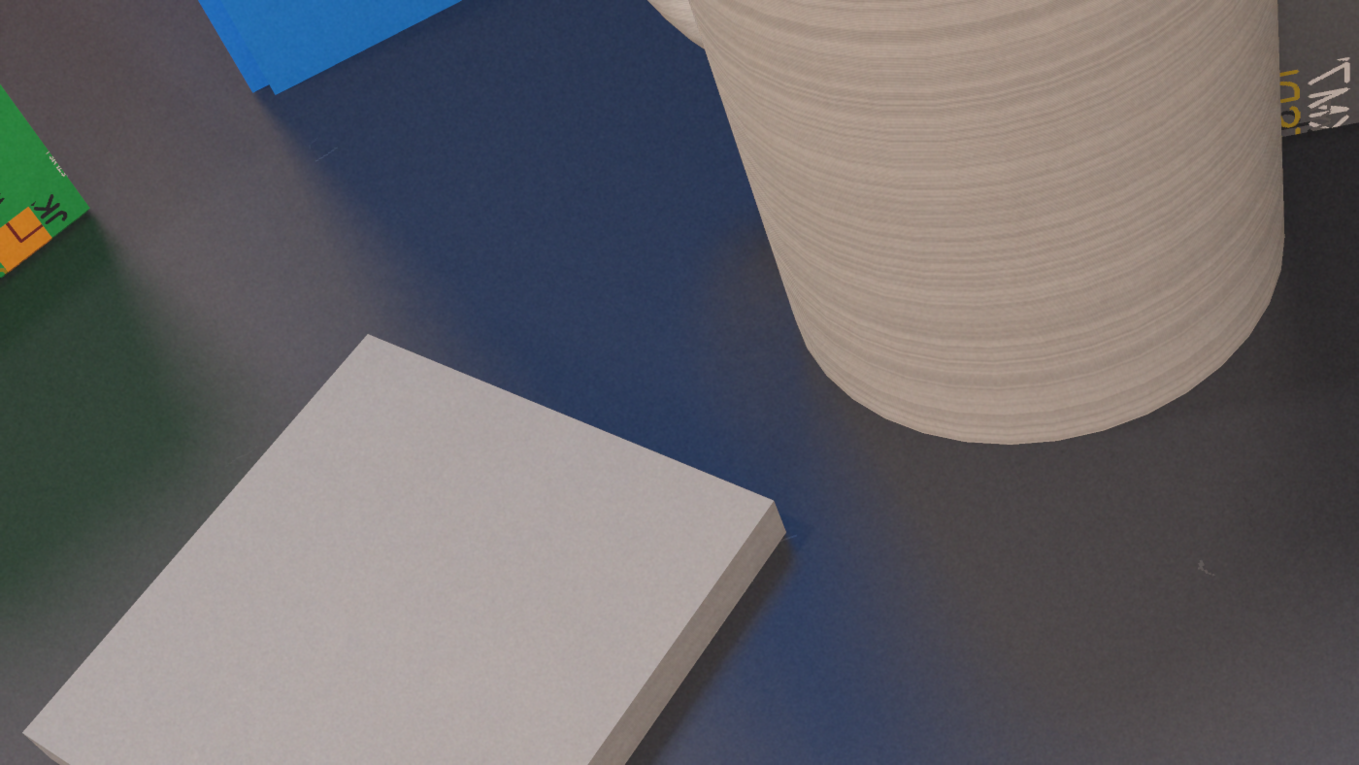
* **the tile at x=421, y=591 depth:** 10 in
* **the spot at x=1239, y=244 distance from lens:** 9 in
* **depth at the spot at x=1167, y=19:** 8 in
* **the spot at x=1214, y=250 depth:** 9 in
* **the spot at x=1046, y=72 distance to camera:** 8 in
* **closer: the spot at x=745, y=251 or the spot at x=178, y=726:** the spot at x=178, y=726
